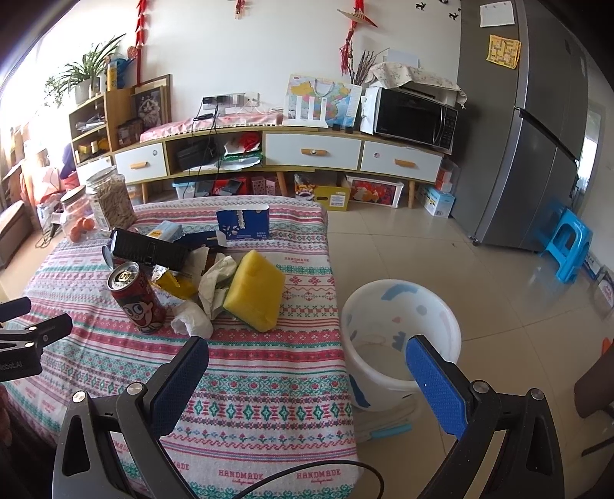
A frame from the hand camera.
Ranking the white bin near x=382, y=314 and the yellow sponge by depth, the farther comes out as the white bin.
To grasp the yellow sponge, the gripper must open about 6.4 cm.
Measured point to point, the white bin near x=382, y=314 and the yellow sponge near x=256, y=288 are 25.5 cm apart.
